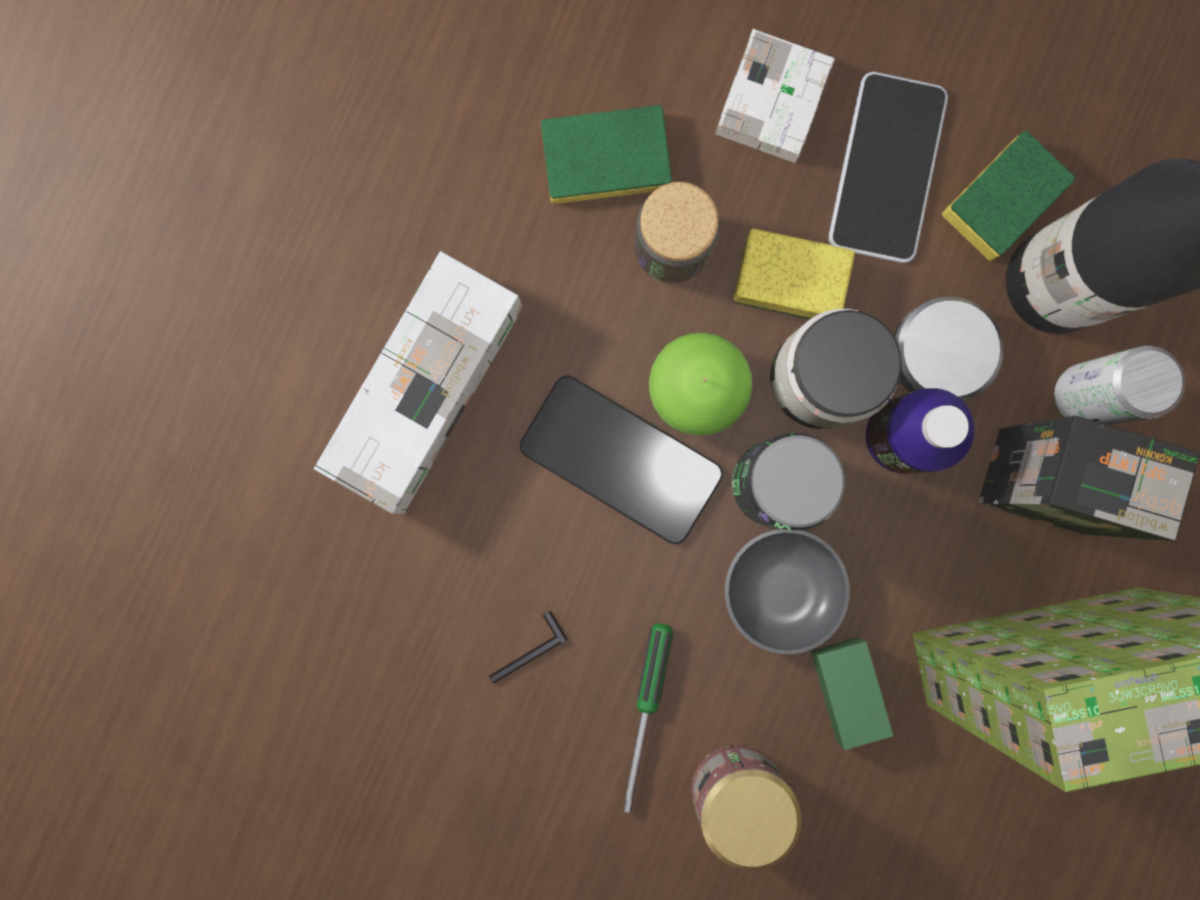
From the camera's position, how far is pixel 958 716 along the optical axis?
1003mm

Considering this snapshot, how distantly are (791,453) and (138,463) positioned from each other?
1.757 ft

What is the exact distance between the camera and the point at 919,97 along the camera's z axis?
111.4 centimetres

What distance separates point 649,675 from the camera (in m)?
1.087

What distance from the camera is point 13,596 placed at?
1105 mm

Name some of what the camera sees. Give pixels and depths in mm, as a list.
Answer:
- box [420,385]: 1044 mm

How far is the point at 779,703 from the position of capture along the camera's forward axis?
3.622 ft

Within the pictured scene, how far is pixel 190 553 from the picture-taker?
1.107 metres

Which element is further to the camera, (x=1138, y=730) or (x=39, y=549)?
(x=39, y=549)

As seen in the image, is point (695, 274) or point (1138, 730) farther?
point (695, 274)

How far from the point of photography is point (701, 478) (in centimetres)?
110.2

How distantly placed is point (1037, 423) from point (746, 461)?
8.66 inches

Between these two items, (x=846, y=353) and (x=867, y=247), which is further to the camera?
(x=867, y=247)

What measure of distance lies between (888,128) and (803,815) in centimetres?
56.9

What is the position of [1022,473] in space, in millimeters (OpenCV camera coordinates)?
(318, 18, 1015)

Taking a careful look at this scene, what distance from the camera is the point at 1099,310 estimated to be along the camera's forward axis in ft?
3.247

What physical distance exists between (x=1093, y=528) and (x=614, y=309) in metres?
0.414

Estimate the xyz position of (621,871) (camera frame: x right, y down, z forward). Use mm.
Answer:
(18, 344, 1099)
